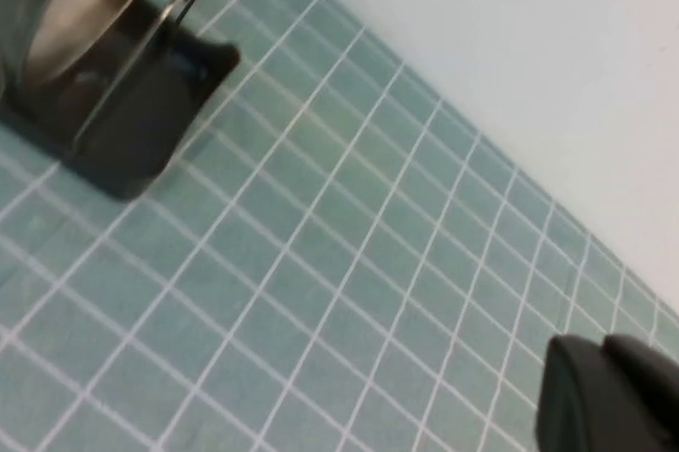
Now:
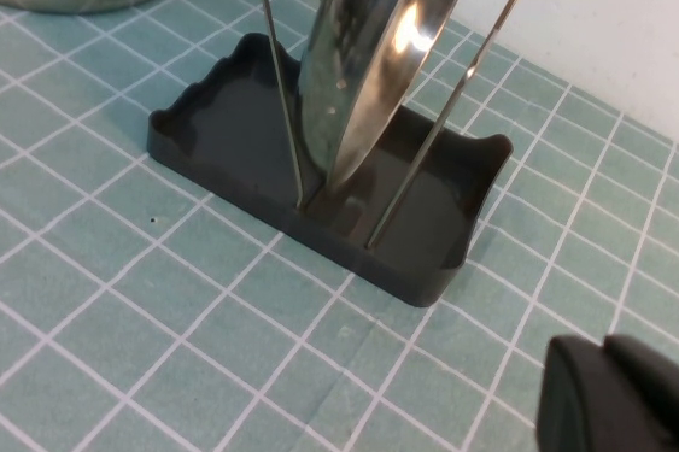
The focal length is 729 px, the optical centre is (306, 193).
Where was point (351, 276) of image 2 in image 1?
[54, 167]
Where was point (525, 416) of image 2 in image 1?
[196, 305]
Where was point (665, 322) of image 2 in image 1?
[343, 229]
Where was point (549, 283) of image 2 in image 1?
[251, 188]
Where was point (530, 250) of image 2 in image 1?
[242, 154]
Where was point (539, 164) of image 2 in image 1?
[274, 70]
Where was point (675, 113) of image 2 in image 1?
[408, 37]
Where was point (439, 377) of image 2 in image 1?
[124, 269]
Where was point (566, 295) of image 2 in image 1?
[263, 200]
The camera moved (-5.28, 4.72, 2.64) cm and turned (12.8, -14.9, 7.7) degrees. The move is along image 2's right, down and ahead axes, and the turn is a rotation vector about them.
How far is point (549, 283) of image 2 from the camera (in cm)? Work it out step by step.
Match in image 1: (251, 188)
Lens distortion: small
With the camera's turn undone = (251, 188) rotated by (-12.8, 14.9, -7.7) degrees = (455, 350)
Disparity in x = 455 - 549 = -94 px
Pixels from centre = 455 - 306 = 149 px
Depth = (focal length * move right - pixels from centre * move ahead) / disparity = (729 * (-5.28) - 149 * 2.64) / (-94) = (-3849.12 - 393.36) / (-94) = -4242.48 / (-94) = 45.1 cm
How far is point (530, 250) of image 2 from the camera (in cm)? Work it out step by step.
Match in image 1: (242, 154)
Lens distortion: small
With the camera's turn undone = (242, 154) rotated by (-12.8, 14.9, -7.7) degrees = (440, 315)
Disparity in x = 440 - 530 = -90 px
Pixels from centre = 440 - 306 = 134 px
Depth = (focal length * move right - pixels from centre * move ahead) / disparity = (729 * (-5.28) - 134 * 2.64) / (-90) = (-3849.12 - 353.76) / (-90) = -4202.88 / (-90) = 46.7 cm
